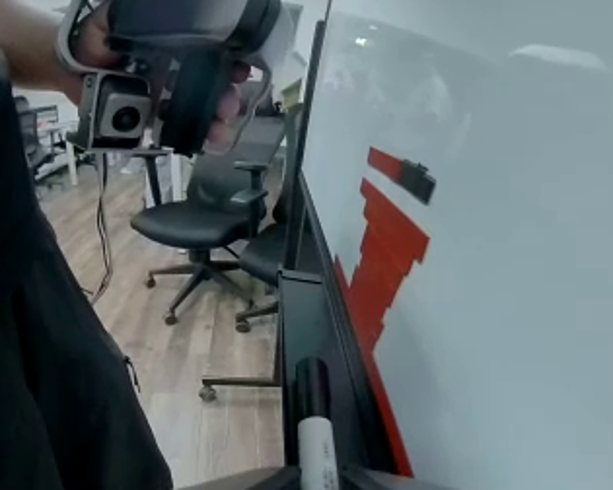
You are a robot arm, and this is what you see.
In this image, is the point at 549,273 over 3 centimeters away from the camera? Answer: yes
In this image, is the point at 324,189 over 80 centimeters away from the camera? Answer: no
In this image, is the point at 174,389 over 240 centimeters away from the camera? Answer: no
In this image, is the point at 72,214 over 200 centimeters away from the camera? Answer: yes
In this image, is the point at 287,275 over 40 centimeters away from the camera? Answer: no
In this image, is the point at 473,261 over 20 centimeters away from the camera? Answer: no
